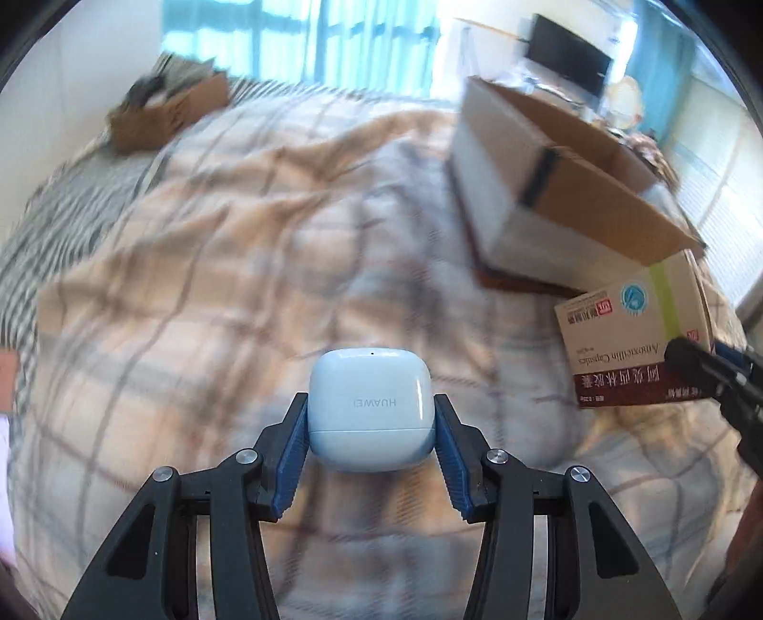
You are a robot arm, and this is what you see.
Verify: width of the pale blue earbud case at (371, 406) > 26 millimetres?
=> yes
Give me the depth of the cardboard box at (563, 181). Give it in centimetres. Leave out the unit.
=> 11.3
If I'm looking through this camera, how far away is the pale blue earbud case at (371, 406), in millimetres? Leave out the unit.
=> 100
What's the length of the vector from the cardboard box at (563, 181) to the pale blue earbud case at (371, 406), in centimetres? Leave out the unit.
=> 14.3
